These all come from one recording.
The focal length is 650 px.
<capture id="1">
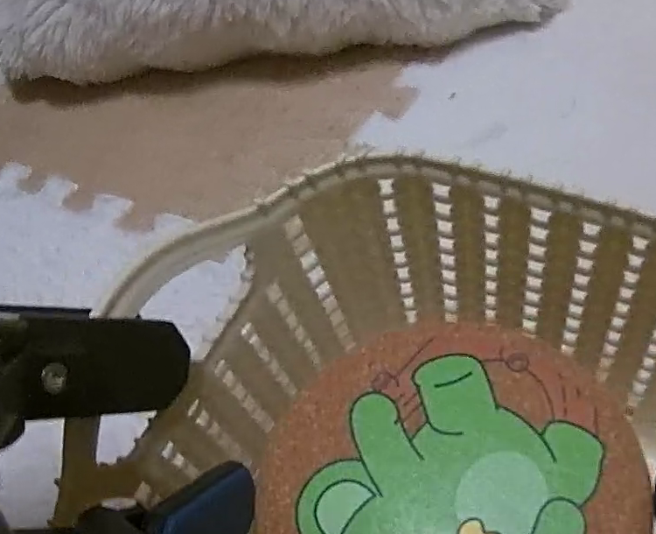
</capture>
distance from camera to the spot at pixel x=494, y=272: 17.1 centimetres.
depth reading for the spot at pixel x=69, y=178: 33.9 centimetres.
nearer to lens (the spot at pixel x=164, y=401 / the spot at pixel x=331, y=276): The spot at pixel x=164, y=401.
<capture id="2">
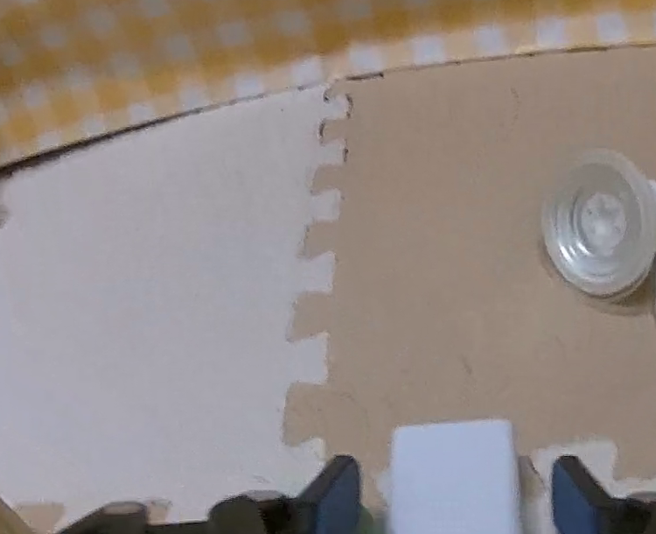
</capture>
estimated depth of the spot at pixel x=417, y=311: 24.3 centimetres.
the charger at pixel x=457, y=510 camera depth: 15.4 centimetres.
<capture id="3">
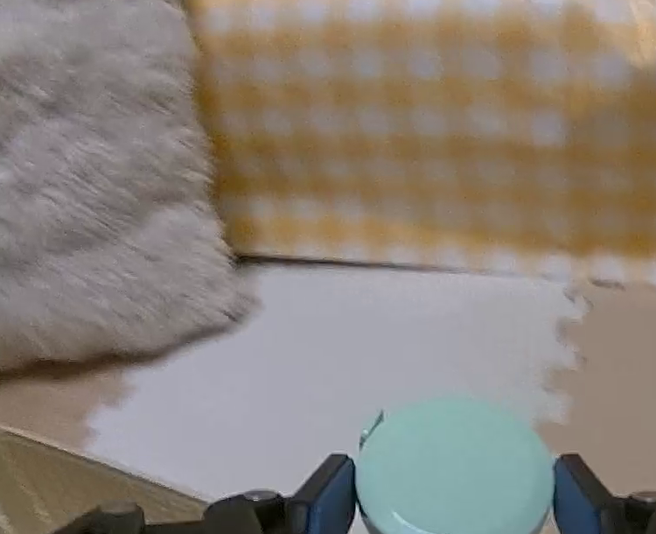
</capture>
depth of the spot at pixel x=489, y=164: 42.0 centimetres.
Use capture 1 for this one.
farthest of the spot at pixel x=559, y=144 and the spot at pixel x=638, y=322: The spot at pixel x=559, y=144.
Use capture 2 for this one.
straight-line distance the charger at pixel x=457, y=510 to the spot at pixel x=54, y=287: 25.4 centimetres.
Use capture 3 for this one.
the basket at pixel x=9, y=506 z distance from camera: 27.8 centimetres.
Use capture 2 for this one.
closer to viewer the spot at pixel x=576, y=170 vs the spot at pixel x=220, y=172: The spot at pixel x=576, y=170.
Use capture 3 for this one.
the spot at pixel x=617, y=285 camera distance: 43.3 centimetres.
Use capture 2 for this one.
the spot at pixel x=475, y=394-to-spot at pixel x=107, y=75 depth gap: 20.7 centimetres.
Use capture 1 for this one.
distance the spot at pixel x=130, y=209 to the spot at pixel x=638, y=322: 24.1 centimetres.
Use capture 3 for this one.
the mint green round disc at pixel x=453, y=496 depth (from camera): 12.6 centimetres.
